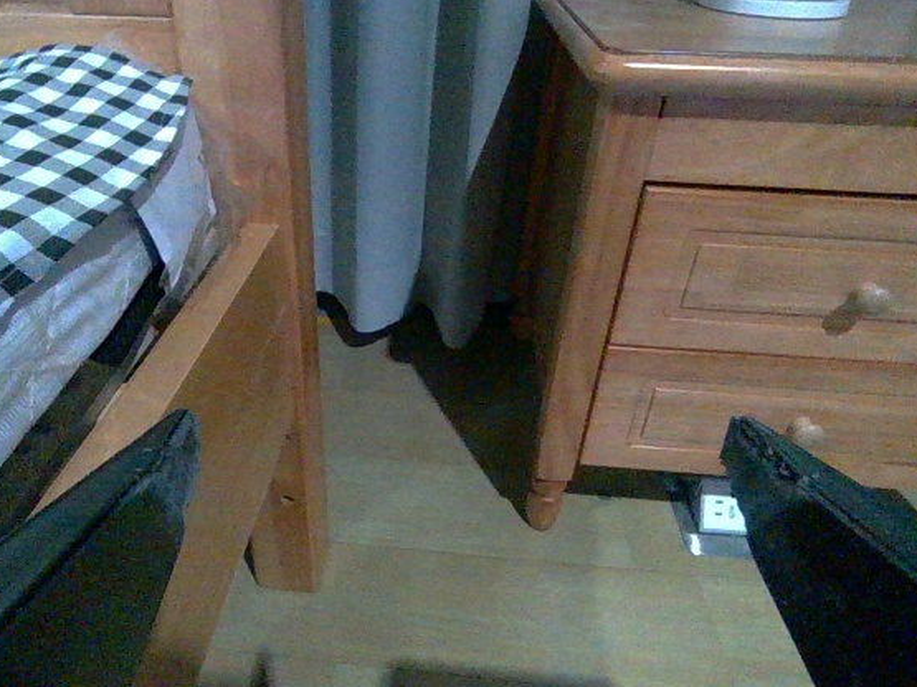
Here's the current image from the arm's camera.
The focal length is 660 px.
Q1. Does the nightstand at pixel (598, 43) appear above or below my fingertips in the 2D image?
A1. above

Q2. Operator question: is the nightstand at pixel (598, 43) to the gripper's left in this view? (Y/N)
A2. N

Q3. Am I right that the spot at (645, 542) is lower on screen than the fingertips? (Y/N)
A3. Y

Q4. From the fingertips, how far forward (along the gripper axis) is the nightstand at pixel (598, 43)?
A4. 38.1cm

